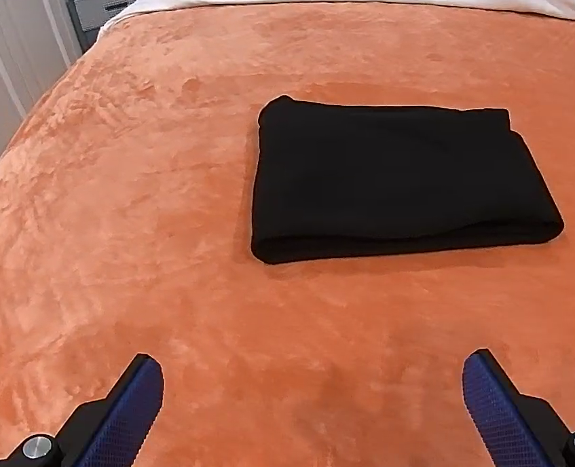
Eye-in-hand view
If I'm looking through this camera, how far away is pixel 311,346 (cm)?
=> Seen from the camera, pixel 311,346 lies at a depth of 35.1cm.
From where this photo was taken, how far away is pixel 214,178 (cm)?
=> Pixel 214,178 is at a depth of 50.8cm.
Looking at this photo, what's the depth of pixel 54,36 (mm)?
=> Pixel 54,36 sits 1487mm from the camera.
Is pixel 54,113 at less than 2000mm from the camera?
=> yes
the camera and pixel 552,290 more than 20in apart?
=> no
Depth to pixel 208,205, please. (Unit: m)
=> Pixel 208,205 sits 0.479m from the camera.
